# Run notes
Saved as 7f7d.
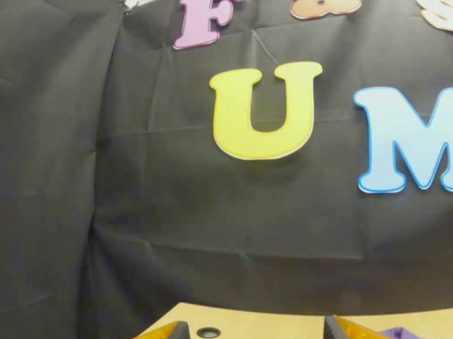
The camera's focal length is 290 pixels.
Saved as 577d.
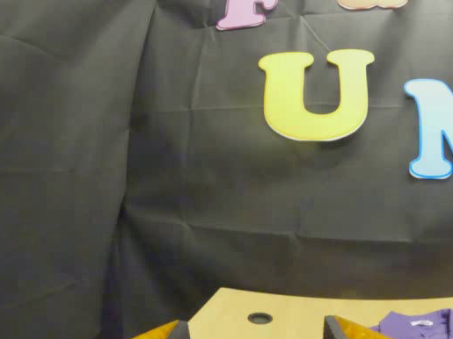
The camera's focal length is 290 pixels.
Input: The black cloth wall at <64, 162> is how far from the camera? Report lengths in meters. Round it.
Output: 0.77m
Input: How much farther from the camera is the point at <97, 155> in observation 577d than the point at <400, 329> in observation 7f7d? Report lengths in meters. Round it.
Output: 0.46m
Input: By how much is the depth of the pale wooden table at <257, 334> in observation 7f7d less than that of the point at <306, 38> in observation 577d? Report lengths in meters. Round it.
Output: 0.27m
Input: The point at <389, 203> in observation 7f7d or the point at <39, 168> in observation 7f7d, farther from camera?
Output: The point at <39, 168> in observation 7f7d
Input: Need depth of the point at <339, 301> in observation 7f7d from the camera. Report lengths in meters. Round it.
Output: 0.63m
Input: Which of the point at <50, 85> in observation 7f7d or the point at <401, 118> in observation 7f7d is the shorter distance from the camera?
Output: The point at <401, 118> in observation 7f7d
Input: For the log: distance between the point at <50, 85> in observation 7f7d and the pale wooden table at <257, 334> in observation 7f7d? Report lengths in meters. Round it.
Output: 1.13m
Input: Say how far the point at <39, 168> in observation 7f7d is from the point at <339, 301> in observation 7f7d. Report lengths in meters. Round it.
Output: 1.06m
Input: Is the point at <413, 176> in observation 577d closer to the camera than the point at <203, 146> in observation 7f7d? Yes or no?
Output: Yes
